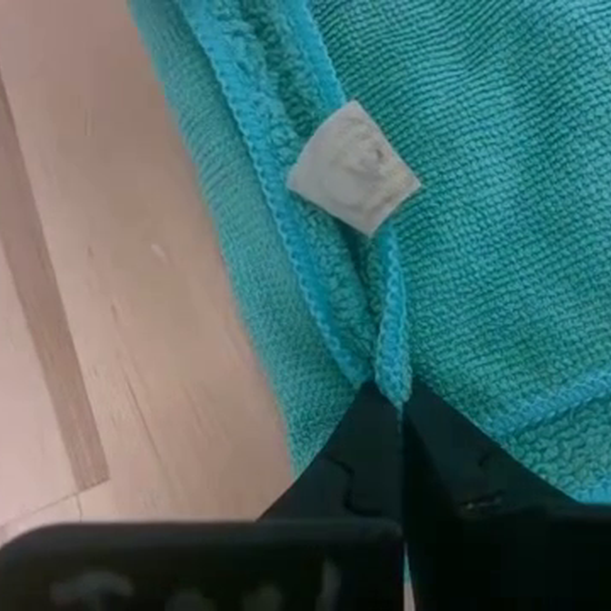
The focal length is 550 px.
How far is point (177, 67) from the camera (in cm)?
12.7
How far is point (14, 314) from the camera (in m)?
0.13
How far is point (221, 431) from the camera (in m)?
0.11
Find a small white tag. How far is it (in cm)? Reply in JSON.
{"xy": [357, 163], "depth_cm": 11.2}
